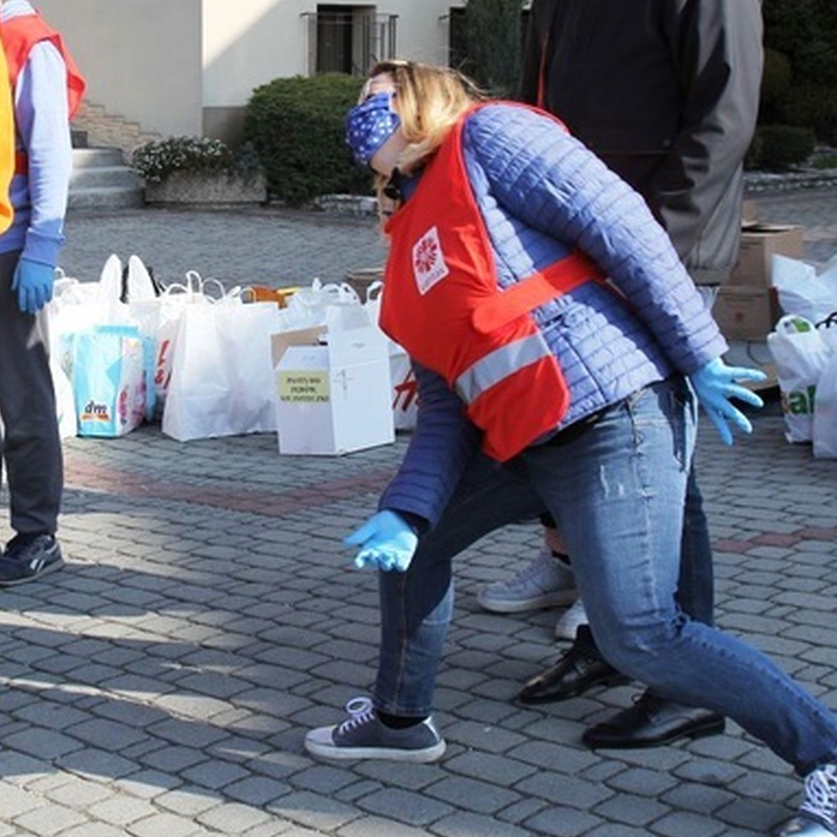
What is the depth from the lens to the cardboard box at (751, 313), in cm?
895.3
